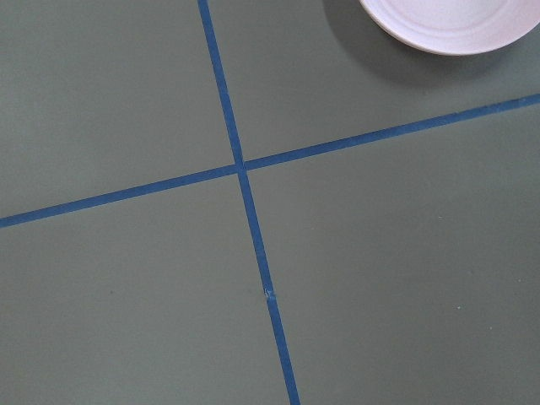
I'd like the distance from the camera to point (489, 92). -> 41.1 centimetres
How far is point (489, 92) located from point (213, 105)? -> 29.1 centimetres
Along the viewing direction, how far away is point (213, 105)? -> 41.4 centimetres
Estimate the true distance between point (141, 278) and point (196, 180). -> 11.6 centimetres
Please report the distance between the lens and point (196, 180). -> 41.1 centimetres
